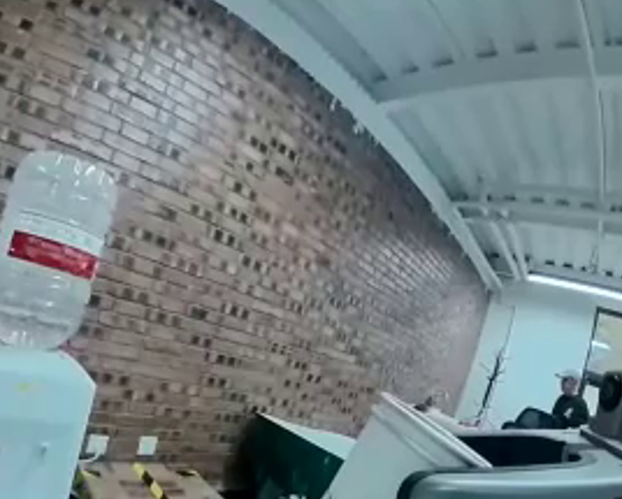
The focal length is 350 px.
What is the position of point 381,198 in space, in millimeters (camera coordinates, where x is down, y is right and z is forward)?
(-334, 464, 2523)

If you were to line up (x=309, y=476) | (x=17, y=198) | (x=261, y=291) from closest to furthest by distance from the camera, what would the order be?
(x=17, y=198) → (x=309, y=476) → (x=261, y=291)

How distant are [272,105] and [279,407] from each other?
5.170ft

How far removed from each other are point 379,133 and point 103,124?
180.8 centimetres

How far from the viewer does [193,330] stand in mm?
1427

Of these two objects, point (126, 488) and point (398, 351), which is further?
point (398, 351)

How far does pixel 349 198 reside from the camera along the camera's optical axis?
7.322 feet

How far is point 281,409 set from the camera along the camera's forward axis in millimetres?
1903

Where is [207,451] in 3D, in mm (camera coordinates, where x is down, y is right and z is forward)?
(997, -449, 1511)

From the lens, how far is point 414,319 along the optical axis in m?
3.057

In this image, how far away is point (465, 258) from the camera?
3941mm

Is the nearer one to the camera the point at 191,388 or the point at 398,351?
the point at 191,388

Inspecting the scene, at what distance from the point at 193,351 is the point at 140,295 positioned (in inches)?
14.63

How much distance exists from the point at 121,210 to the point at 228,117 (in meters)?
0.653

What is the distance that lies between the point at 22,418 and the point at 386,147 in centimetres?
255.5

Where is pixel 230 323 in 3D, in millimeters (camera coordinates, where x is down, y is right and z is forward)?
(336, -353, 1584)

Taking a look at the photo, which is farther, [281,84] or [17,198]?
[281,84]

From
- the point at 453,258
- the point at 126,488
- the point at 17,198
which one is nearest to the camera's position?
the point at 17,198

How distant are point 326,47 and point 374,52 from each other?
0.345 m

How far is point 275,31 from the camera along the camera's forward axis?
1.779 meters

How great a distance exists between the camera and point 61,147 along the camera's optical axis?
3.284 feet

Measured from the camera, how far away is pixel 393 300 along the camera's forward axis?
2744 mm

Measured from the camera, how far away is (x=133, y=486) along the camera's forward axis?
1.001 m
